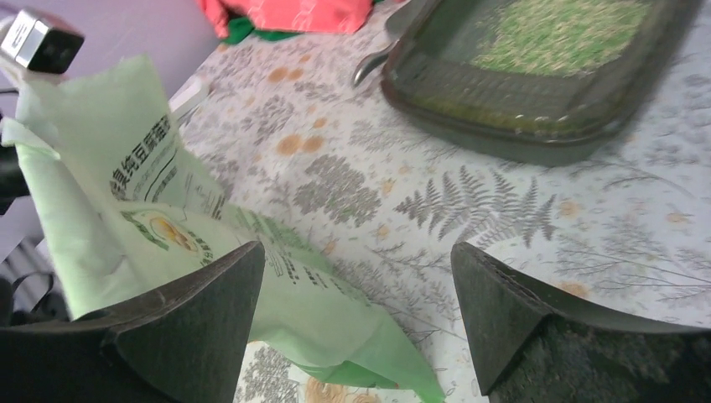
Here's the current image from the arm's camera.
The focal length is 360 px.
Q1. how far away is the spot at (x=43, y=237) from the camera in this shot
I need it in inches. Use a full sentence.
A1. In camera coordinates, the spot at (x=43, y=237) has a depth of 25.1 inches.

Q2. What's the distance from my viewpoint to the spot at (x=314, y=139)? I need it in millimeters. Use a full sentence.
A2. Seen from the camera, the spot at (x=314, y=139) lies at a depth of 505 millimeters.

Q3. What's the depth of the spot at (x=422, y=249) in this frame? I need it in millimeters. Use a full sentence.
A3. Seen from the camera, the spot at (x=422, y=249) lies at a depth of 363 millimeters.

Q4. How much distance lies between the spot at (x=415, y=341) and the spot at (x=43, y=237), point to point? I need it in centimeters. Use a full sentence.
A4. Between the spot at (x=415, y=341) and the spot at (x=43, y=237), the distance is 69.3 centimeters.

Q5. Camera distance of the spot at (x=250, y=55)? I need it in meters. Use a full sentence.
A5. The z-distance from the camera to the spot at (x=250, y=55) is 0.698 meters.

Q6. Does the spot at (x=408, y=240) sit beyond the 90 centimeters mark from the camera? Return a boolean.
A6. False

